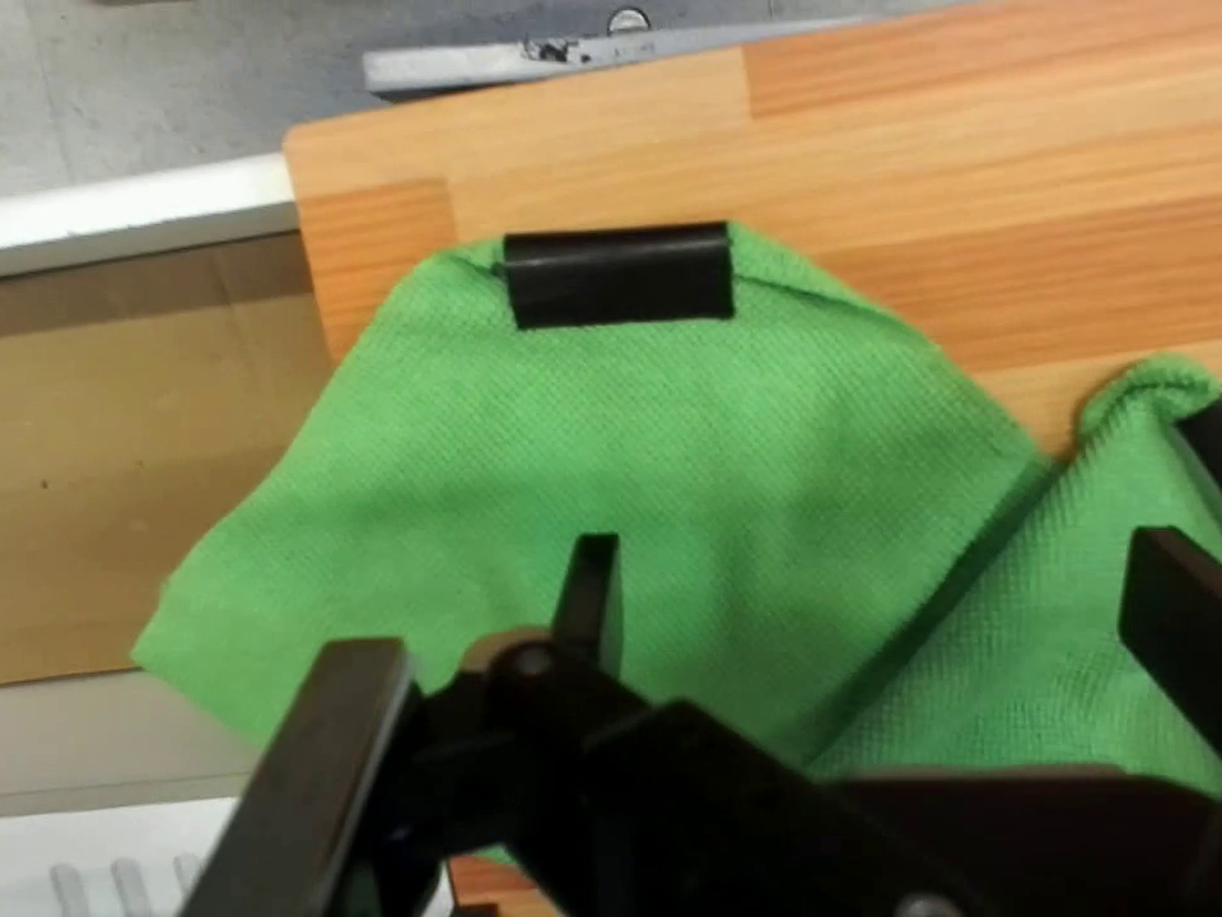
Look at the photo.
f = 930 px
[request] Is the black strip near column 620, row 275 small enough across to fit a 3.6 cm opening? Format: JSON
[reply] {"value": true}
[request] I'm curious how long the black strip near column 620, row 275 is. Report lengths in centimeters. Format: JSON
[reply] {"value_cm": 5.1}
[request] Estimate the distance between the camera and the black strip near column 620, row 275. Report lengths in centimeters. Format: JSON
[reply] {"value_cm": 21.1}
